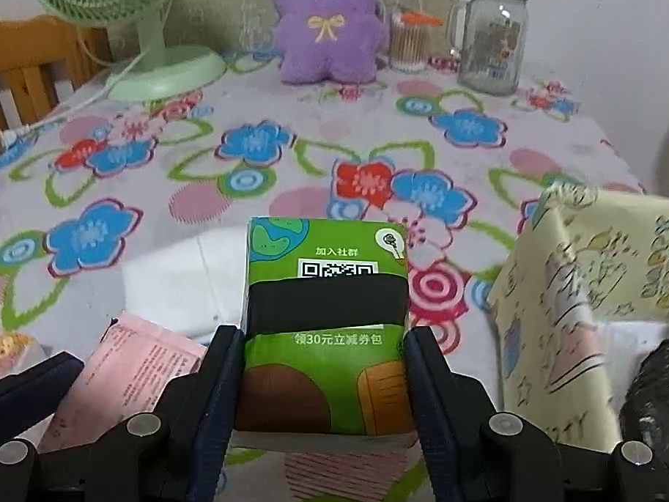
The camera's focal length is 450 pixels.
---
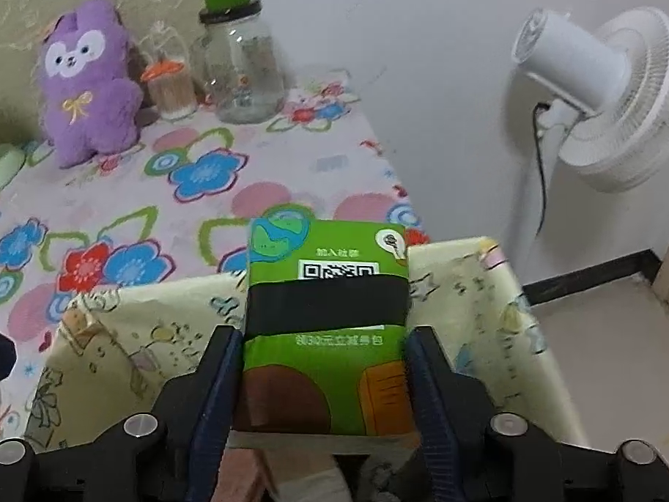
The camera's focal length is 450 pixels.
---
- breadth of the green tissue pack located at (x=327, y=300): 44 millimeters.
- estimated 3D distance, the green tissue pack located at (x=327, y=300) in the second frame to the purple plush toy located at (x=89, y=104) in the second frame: 490 millimeters.
